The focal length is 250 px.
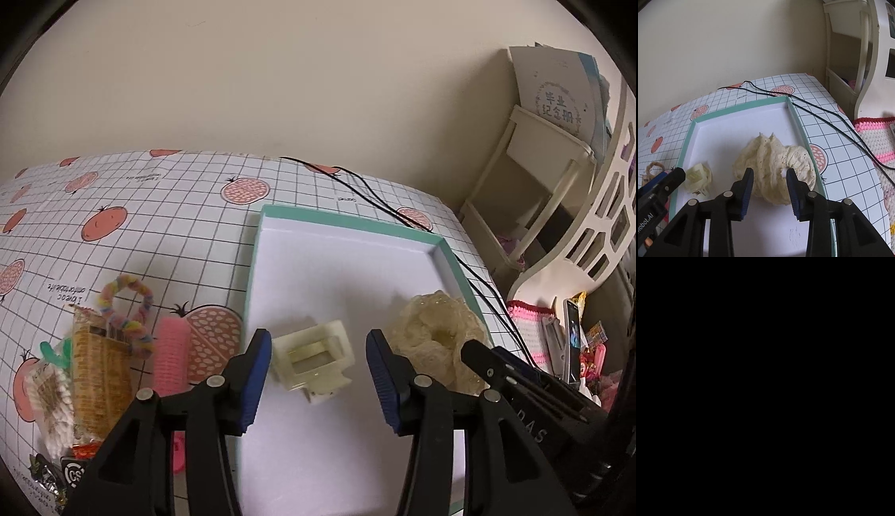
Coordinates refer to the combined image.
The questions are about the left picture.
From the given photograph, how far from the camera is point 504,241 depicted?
17.21 inches

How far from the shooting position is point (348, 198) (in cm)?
35.2

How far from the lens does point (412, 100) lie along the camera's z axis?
33.9cm

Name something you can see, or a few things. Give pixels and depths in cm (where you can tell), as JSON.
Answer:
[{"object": "teal-edged box", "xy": [453, 264], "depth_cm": 26.5}, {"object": "fruit-print grid tablecloth", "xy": [160, 222], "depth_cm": 23.4}, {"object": "woven-look packet", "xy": [100, 378]}]

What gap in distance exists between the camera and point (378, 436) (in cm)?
14.6

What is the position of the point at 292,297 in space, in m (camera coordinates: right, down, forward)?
(-0.021, 0.021, 0.210)

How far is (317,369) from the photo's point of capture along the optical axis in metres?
0.148

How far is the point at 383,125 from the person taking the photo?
382 mm

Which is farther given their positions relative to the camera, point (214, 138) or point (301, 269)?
point (214, 138)

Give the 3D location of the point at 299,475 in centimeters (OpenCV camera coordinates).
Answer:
(-1.1, 13.2, 11.8)

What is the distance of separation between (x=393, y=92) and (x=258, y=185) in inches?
11.65

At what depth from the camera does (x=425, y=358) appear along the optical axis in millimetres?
169

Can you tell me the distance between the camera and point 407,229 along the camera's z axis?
281mm

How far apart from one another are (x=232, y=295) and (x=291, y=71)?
374 mm

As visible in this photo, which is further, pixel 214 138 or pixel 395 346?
pixel 214 138

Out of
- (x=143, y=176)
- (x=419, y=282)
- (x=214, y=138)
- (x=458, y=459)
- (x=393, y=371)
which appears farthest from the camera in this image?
(x=214, y=138)

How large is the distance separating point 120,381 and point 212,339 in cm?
8.1

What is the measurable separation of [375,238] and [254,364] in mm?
231
